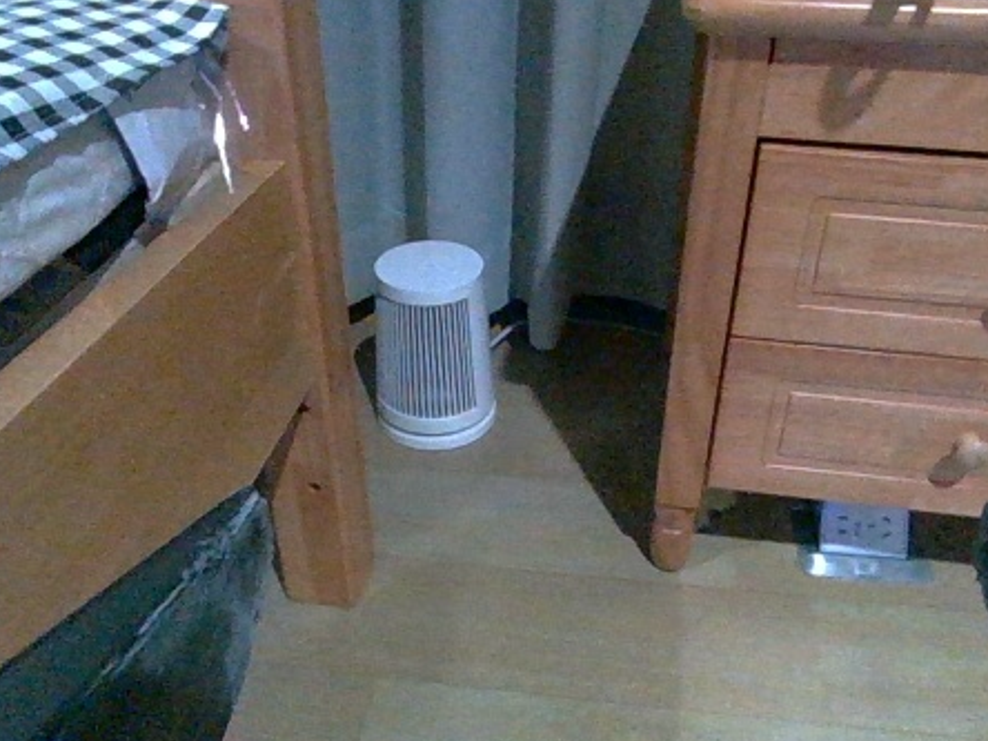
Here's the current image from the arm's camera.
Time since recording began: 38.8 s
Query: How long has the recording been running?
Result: 38.8 seconds
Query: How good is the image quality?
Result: The photo is somewhat grainy and soft, with strong shadows, but the main objects are still easy to make out.
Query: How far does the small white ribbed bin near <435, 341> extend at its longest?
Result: 8.5 inches
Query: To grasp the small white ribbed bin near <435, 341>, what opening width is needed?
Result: 4.5 inches
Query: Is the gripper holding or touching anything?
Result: No, nothing can be seen being held or touched by a gripper.
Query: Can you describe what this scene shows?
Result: This is a corner of a room with a wooden bed frame on the left and a wooden cabinet with drawers on the right. A white, slatted, round appliance stands on the light wood-look floor between them, in front of a grey-blue curtain. A power socket sits on the floor under the drawers.
